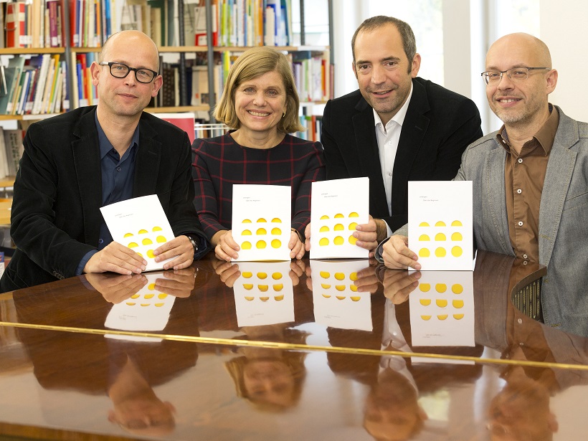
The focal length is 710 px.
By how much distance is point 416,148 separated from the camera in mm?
3104

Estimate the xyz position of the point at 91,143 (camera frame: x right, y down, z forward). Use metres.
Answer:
(-0.76, -0.29, 2.70)

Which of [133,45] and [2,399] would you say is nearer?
[2,399]

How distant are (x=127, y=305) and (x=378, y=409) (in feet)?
3.14

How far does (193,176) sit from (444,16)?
12.1 ft

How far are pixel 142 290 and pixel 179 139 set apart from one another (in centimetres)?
99

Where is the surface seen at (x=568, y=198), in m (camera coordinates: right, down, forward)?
(0.90, -0.07, 2.34)

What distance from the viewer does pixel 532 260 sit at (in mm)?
2411

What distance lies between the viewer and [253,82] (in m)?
3.02

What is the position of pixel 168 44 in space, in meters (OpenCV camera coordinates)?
(-1.04, -1.46, 5.94)

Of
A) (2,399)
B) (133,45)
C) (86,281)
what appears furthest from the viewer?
(133,45)

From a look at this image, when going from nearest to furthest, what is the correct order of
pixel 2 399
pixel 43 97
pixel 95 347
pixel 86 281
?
1. pixel 2 399
2. pixel 95 347
3. pixel 86 281
4. pixel 43 97

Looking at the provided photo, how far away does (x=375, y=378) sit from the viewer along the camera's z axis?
1319 millimetres

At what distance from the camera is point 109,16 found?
5.55 m

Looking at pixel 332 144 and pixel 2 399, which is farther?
pixel 332 144

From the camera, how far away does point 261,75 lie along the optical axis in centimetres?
301

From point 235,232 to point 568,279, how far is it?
3.70 feet

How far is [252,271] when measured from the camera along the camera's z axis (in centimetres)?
234

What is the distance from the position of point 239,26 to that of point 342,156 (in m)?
3.23

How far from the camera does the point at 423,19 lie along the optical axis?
6782 millimetres

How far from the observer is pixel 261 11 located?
6.10 metres

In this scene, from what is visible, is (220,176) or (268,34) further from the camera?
(268,34)

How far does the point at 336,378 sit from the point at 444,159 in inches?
77.5
